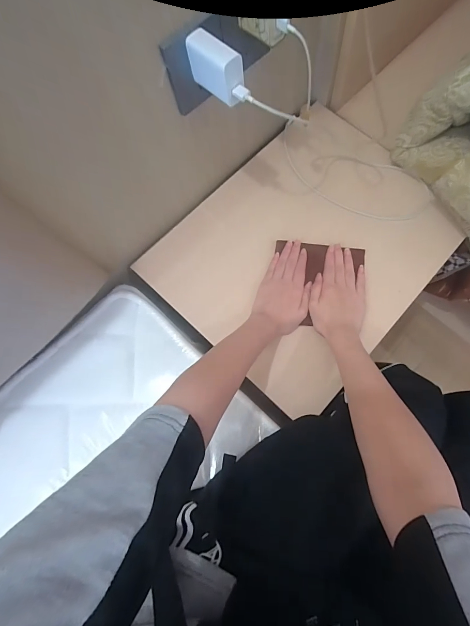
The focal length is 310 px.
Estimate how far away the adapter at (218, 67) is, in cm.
37.2
